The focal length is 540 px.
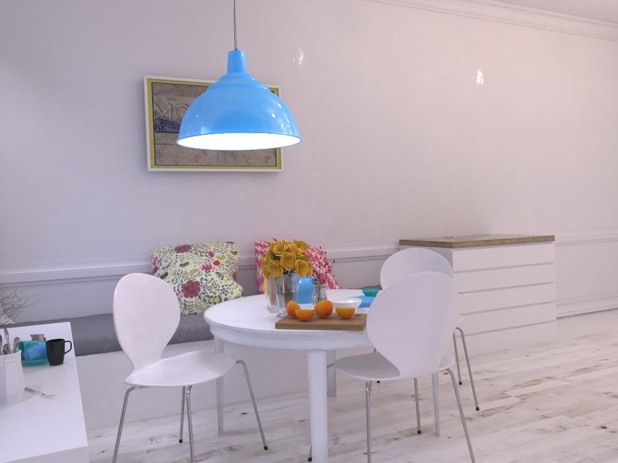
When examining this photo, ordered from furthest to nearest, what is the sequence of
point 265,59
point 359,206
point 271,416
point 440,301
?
point 359,206, point 265,59, point 271,416, point 440,301

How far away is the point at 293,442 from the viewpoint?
8.27ft

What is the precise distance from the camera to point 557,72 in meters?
5.24

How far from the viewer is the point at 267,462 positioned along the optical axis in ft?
7.65

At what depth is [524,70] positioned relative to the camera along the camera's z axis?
505cm

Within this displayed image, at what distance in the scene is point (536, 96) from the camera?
512cm

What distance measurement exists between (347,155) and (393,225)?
0.71m

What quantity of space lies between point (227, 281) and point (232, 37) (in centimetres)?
177

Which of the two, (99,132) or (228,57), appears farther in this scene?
(99,132)

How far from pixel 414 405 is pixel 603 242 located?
3.69 meters

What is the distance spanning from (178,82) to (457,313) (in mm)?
2462

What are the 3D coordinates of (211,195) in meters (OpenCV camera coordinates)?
(-0.69, -0.26, 3.78)

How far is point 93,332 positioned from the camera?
2.86 metres

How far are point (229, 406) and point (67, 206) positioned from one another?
1612 mm

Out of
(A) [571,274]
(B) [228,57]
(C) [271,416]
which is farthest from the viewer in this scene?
(A) [571,274]

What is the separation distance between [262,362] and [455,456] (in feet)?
4.13

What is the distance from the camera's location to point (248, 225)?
3.90 meters

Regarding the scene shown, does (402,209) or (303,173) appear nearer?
(303,173)

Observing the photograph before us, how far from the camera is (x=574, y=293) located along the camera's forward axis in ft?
17.7

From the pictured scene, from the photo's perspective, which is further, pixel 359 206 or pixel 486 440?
pixel 359 206

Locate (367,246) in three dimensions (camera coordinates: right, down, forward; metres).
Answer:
(0.47, 0.12, 4.33)

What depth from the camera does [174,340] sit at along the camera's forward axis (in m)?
2.91

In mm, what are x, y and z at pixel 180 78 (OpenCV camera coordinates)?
(-869, -1032, 3610)
